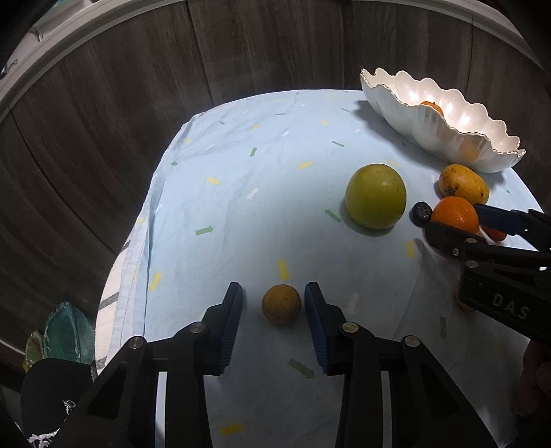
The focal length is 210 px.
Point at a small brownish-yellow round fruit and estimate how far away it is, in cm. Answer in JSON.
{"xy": [282, 299], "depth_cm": 10.9}
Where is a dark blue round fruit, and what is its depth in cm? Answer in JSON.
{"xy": [419, 215], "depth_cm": 14.3}
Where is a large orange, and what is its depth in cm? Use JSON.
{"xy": [454, 212], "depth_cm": 11.1}
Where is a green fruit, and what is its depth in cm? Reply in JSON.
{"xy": [375, 190], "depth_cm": 12.5}
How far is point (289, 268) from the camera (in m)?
0.138
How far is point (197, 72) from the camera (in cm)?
31.6
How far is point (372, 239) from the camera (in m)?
0.144
